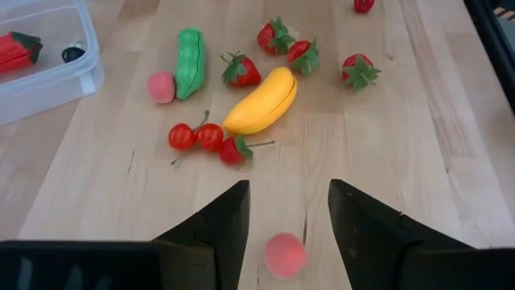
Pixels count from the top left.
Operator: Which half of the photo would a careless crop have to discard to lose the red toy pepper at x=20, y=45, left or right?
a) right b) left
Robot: b) left
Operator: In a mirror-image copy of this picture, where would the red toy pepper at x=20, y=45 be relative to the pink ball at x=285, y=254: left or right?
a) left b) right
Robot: b) right
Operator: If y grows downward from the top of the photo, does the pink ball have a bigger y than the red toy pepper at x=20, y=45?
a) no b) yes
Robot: b) yes
